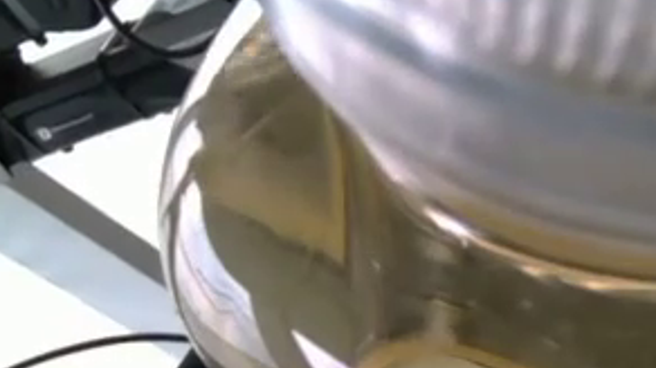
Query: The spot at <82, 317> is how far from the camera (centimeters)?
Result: 156.3
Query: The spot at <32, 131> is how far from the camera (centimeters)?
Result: 56.7
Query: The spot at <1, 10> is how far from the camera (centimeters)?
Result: 52.7
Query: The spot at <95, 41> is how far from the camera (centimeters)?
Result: 54.7
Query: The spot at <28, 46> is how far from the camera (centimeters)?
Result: 57.3
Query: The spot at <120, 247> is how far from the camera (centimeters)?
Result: 152.8
